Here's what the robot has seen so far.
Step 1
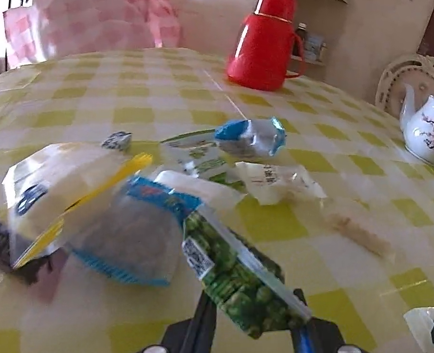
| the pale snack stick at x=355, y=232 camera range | 26.1cm |
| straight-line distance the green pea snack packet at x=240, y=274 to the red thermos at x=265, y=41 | 59.7cm |
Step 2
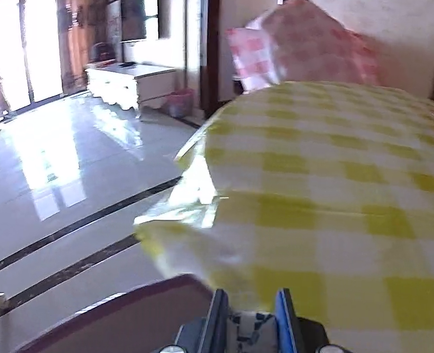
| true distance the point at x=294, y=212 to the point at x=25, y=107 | 518.4cm |
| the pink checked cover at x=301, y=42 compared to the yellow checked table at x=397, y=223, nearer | The yellow checked table |
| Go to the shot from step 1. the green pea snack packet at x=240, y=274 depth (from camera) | 9.5cm |
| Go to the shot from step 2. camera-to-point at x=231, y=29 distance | 125.7cm |
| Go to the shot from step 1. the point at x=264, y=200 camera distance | 26.4cm |
